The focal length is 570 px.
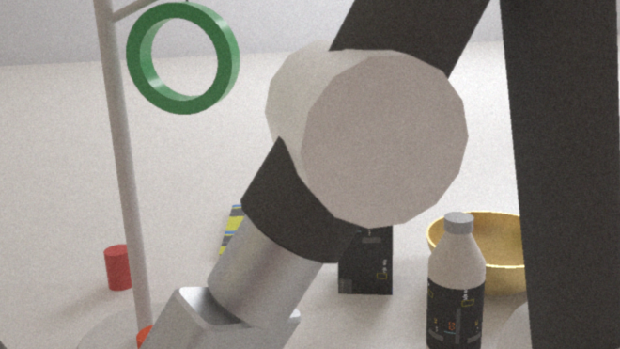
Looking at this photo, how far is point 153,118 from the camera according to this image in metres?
1.84

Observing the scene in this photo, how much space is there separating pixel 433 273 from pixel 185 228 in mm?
533

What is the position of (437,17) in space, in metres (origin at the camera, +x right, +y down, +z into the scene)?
(0.062, -0.077, 0.276)

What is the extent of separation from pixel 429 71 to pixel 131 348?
52.2 centimetres

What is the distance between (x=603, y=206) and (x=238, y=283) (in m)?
0.23

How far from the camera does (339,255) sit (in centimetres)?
31.1

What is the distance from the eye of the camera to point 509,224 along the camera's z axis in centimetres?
83.7

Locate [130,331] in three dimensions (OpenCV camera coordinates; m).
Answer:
(-0.209, 0.183, 0.684)

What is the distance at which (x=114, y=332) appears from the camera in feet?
2.24

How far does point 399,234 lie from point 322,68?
0.70 meters

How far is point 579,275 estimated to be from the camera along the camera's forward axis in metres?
0.37

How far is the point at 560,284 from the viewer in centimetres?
37.4

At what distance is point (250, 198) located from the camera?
1.004ft

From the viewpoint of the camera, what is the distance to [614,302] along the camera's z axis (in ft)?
1.24

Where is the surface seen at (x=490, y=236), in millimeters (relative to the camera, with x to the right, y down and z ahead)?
(269, 92, 845)

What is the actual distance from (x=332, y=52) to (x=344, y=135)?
0.181 feet

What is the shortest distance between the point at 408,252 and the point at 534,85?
0.57 m

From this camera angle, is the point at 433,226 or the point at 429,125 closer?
the point at 429,125

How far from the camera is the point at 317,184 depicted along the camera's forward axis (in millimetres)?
267
